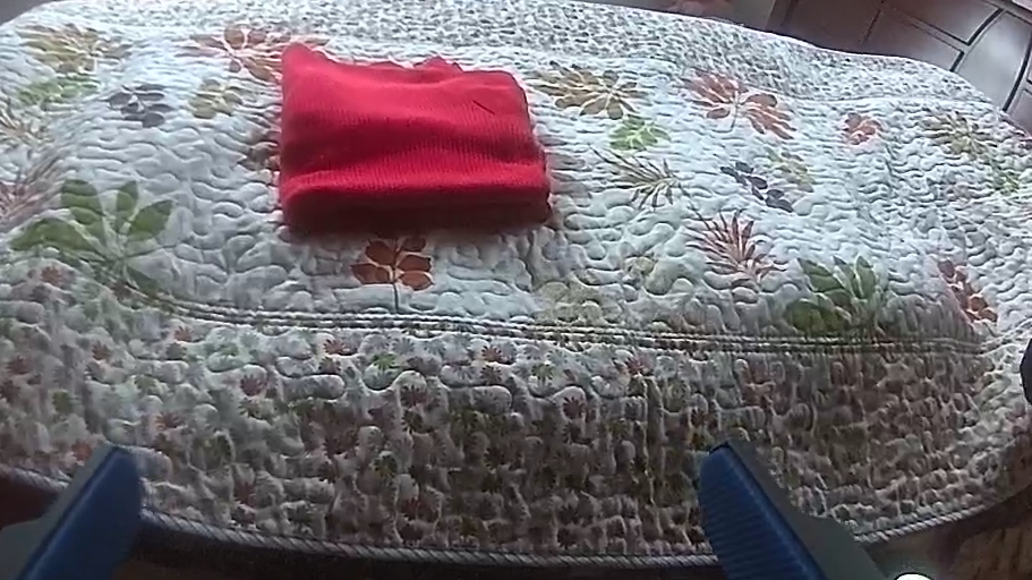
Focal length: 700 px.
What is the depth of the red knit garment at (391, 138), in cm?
60.6
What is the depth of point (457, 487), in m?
0.407
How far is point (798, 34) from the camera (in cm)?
186.8
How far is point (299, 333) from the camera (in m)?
0.455
